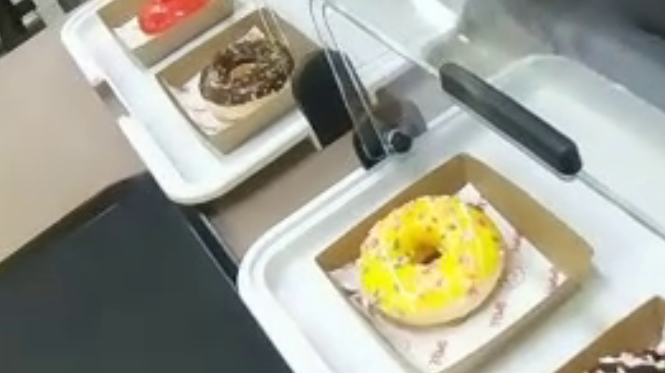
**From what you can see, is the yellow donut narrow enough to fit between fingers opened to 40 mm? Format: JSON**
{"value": false}

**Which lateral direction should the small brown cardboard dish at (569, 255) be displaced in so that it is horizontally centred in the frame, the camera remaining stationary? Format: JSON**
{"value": "left"}

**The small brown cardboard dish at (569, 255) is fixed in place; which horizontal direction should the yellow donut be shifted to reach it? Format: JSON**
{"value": "right"}

